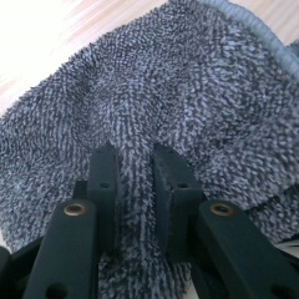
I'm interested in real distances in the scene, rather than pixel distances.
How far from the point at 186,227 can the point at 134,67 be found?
76 millimetres

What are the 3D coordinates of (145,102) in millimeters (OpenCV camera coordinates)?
(-2, -18, 107)

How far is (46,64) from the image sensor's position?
0.181 metres

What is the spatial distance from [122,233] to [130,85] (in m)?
0.060

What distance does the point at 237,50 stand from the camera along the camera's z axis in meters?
0.108

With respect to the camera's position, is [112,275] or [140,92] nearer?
[112,275]

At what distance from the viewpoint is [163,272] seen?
0.283ft

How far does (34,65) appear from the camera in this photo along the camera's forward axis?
180 millimetres

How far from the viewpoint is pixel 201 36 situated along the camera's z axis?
120 mm

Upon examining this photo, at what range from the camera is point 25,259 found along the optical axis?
0.061 m

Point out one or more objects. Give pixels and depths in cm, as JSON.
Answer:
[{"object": "grey terry cloth", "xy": [192, 93], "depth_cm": 10.6}]

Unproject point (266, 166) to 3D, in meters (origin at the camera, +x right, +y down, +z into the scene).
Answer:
(0.034, 0.005, 0.088)

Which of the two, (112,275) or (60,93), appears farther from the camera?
(60,93)

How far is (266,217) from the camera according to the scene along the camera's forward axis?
94 mm

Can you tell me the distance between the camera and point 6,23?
19.5 centimetres

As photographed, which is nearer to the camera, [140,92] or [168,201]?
[168,201]

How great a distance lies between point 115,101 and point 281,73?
0.061 metres

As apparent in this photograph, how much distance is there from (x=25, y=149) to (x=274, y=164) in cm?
9.3
